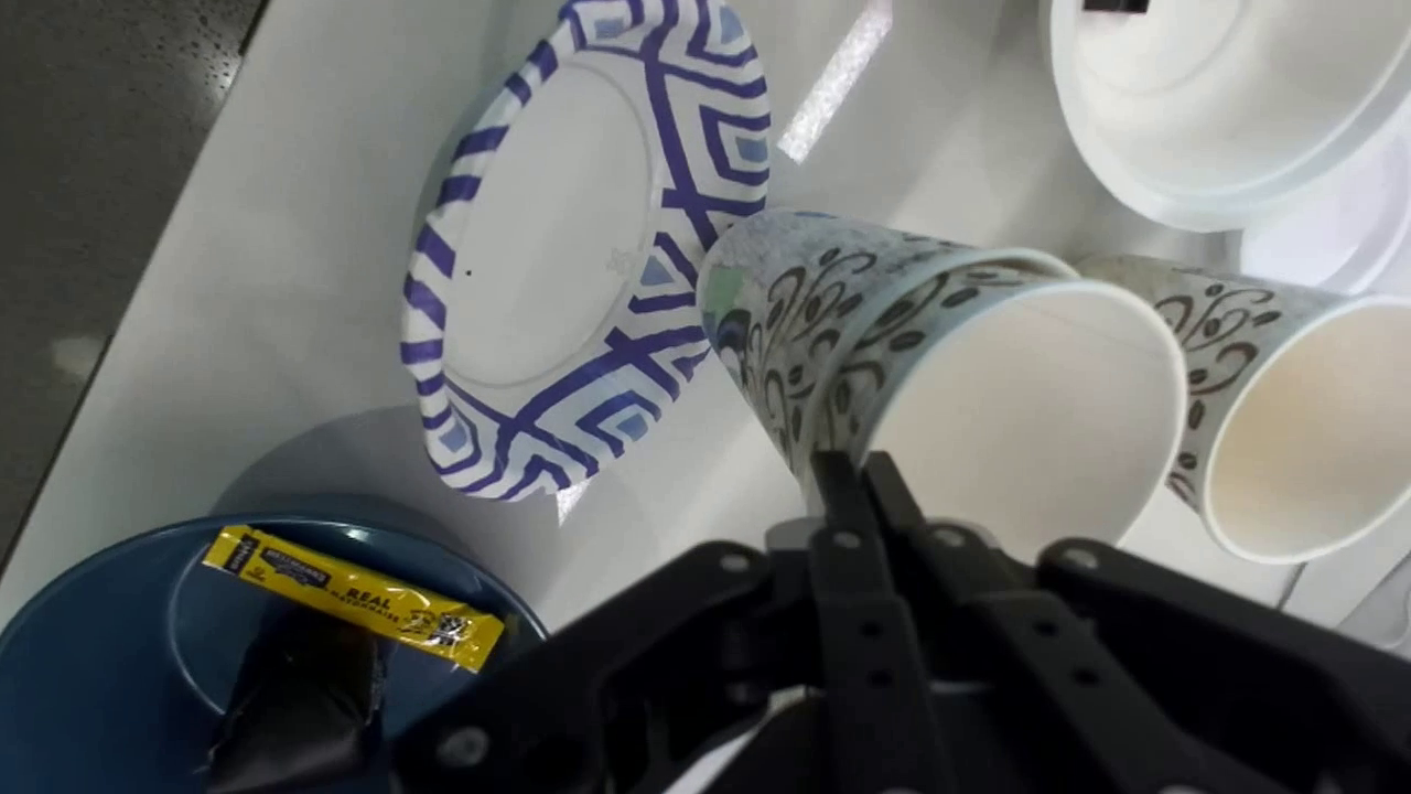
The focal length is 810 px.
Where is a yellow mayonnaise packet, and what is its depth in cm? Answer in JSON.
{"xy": [354, 601], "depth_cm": 30.8}
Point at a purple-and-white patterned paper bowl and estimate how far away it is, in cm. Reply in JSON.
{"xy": [550, 243], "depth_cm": 27.8}
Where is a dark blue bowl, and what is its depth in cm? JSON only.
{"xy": [76, 639], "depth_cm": 26.1}
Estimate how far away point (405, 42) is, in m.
0.250
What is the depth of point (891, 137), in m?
0.292
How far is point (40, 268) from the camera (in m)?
1.048
